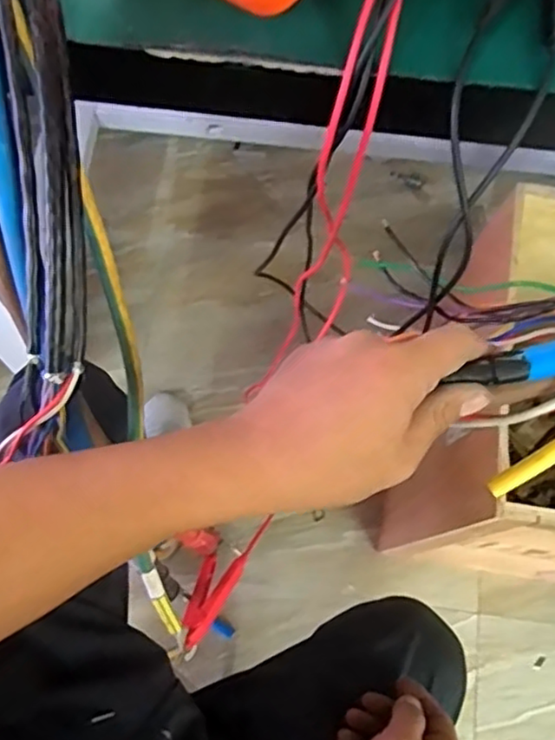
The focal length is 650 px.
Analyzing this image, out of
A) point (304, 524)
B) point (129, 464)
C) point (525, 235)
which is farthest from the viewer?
point (304, 524)

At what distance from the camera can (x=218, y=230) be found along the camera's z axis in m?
1.281

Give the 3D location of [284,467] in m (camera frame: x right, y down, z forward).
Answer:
(0.002, 0.044, 0.280)

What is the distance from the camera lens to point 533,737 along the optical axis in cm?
99.4

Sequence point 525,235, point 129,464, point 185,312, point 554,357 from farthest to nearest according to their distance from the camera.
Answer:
point 185,312 → point 525,235 → point 554,357 → point 129,464

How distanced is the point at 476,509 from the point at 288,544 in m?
0.475

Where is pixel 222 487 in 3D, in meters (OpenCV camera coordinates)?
(-0.025, 0.052, 0.277)

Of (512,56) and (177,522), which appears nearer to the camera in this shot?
(177,522)

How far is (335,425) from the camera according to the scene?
0.929ft

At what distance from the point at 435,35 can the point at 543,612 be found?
0.992 meters

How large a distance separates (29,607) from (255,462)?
12.3cm

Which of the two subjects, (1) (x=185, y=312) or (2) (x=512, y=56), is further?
(1) (x=185, y=312)

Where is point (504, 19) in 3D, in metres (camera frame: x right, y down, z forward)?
(0.102, -0.158, 0.331)

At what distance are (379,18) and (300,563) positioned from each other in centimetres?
89.8

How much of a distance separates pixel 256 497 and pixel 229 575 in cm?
20.1

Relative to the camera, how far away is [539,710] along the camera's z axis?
101.3 cm

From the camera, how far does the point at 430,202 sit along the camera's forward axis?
1330mm

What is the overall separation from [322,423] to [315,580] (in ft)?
2.754

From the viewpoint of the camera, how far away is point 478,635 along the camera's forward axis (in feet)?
3.412

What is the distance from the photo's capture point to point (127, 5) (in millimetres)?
324

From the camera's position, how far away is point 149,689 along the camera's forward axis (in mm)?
451

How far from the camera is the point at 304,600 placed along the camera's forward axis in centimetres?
104.2

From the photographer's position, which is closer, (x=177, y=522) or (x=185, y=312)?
(x=177, y=522)
